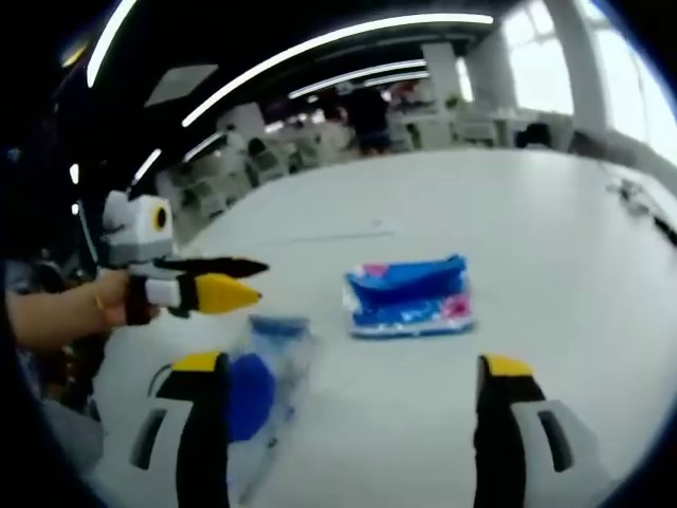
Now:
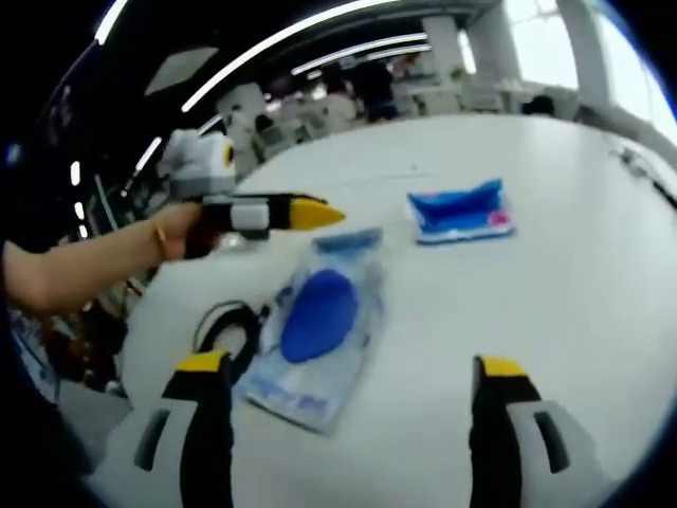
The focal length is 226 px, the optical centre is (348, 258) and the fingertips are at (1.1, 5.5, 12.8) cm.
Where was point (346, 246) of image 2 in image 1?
[274, 331]
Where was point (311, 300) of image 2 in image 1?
[237, 383]
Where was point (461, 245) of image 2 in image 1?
[404, 340]
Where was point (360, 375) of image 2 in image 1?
[268, 467]
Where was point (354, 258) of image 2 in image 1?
[280, 348]
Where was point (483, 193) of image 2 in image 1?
[441, 274]
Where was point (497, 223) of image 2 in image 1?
[453, 315]
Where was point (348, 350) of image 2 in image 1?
[257, 446]
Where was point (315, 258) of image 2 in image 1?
[249, 338]
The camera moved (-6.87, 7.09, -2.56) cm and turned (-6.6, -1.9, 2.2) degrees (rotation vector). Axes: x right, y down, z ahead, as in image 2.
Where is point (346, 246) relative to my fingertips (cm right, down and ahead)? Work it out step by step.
Same point in image 1: (274, 331)
Lens distortion: too large to triangulate
Estimated depth ≈ 26.8 cm
Right of the camera = (x − centre x) × depth / focal length = (346 − 348) × 26.8 / 226 = -0.2 cm
Down from the camera = (y − centre y) × depth / focal length = (246 − 258) × 26.8 / 226 = -1.4 cm
Offset = (right, down, depth) − fingertips = (-0.2, -1.4, 26.8) − (1.1, 5.5, 12.8) = (-1.3, -6.9, 14.0) cm
If I closed now, would that point be between the fingertips? no
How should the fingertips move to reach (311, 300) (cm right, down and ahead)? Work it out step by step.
Same point in image 1: (237, 383)
Lens distortion: too large to triangulate
Estimated depth ≈ 23.3 cm
Right of the camera = (x − centre x) × depth / focal length = (311 − 348) × 23.3 / 226 = -3.8 cm
Down from the camera = (y − centre y) × depth / focal length = (300 − 258) × 23.3 / 226 = 4.3 cm
Offset = (right, down, depth) − fingertips = (-3.8, 4.3, 23.3) − (1.1, 5.5, 12.8) = (-4.9, -1.2, 10.5) cm
If I closed now, would that point be between the fingertips? no
